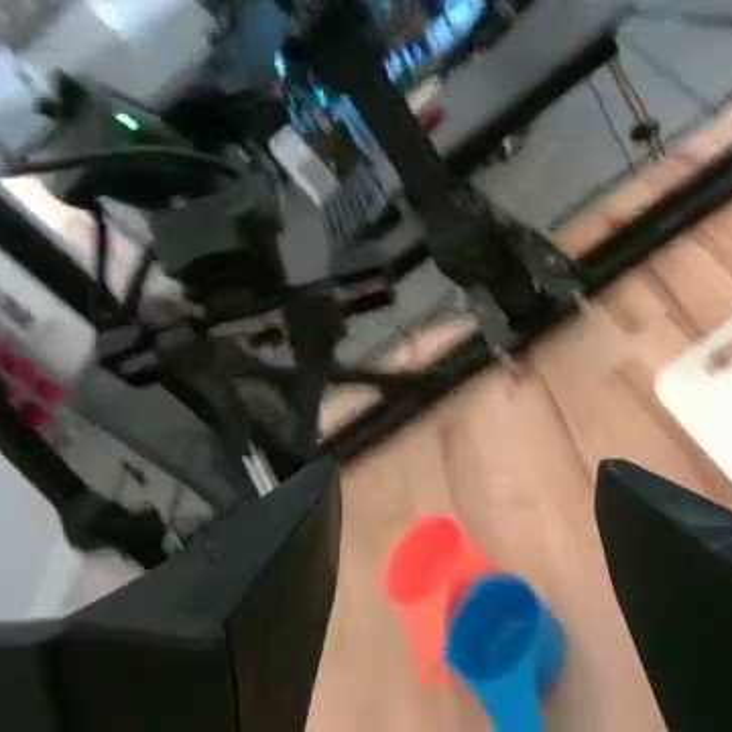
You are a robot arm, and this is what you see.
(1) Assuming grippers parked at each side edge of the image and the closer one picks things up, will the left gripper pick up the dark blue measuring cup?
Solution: No.
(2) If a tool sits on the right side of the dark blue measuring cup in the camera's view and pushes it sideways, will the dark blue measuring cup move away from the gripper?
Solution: No.
